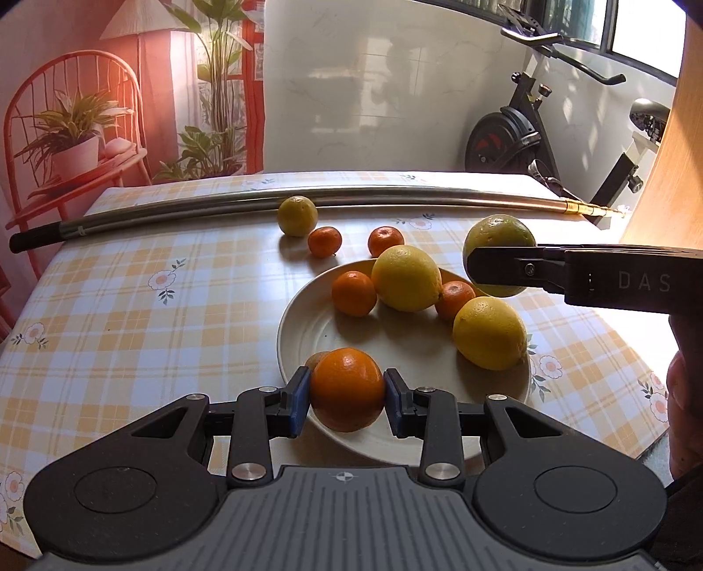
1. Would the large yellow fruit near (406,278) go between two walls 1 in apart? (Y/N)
N.
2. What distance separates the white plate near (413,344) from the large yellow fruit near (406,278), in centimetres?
Approximately 5.4 cm.
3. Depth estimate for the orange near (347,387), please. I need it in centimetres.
Approximately 12.7 cm.
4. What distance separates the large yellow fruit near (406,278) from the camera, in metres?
Approximately 0.261 m.
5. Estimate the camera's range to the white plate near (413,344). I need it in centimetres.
Approximately 26.4 cm.
